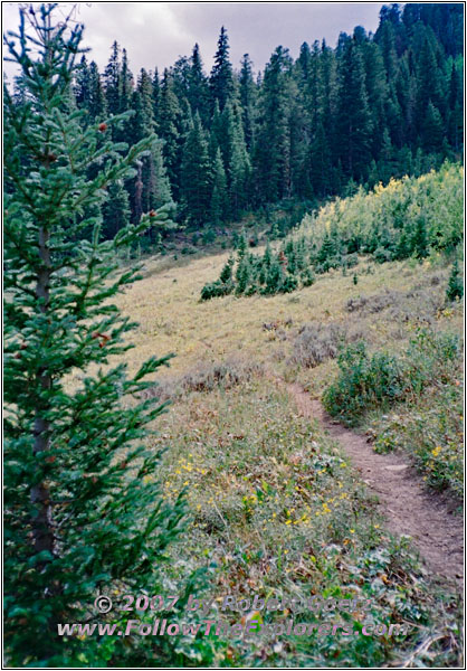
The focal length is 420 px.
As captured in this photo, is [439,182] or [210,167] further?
[210,167]

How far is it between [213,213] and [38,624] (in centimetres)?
4717

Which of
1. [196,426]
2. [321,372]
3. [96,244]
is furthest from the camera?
[321,372]

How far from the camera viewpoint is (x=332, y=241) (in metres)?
21.0

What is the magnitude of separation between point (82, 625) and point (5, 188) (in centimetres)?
299

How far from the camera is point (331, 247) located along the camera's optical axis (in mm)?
20859

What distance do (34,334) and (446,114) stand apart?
59.9 meters

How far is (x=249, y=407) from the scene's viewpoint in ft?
25.1

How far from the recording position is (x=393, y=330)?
9164 mm

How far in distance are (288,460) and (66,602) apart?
349cm

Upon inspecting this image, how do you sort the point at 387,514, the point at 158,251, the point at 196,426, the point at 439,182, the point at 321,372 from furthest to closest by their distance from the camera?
the point at 158,251
the point at 439,182
the point at 321,372
the point at 196,426
the point at 387,514

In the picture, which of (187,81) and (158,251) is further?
(187,81)

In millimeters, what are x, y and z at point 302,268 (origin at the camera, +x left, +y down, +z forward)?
(-3386, -3276, 20641)

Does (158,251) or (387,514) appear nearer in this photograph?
(387,514)

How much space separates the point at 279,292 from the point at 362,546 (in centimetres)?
1540

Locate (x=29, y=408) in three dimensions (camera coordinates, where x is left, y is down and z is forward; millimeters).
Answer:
(1382, 496, 2838)

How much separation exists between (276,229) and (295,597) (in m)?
33.3

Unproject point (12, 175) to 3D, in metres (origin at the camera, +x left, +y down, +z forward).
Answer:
(1.42, -1.03, 2.70)

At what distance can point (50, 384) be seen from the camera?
2.93m

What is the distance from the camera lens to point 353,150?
163ft

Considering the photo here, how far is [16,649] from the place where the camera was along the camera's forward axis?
2439 mm

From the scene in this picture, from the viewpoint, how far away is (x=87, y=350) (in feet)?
9.54

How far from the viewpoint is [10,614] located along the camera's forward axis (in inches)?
87.6
